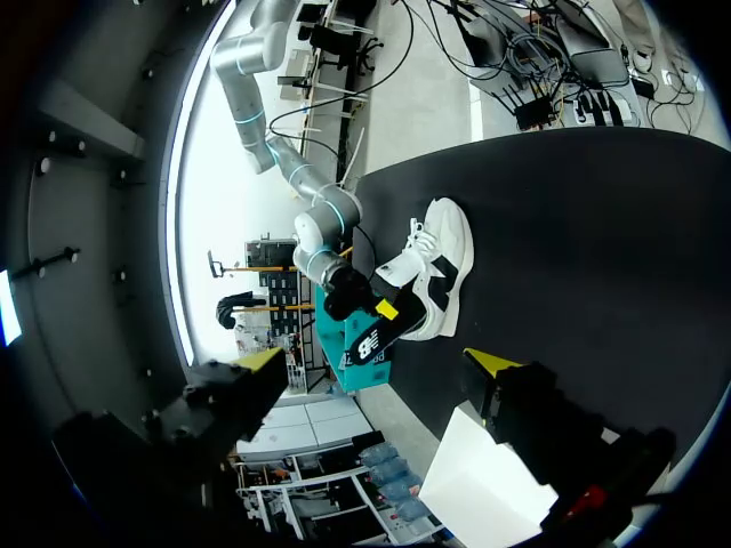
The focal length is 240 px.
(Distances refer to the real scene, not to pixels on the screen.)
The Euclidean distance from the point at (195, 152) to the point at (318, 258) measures 11 ft.
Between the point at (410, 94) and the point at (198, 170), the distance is 9 ft.
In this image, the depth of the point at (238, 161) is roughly 9 ft.
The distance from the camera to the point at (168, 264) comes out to 8 ft.
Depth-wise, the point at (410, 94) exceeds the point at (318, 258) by 4 ft.
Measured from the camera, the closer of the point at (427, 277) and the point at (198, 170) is the point at (427, 277).
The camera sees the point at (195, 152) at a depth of 8 ft.
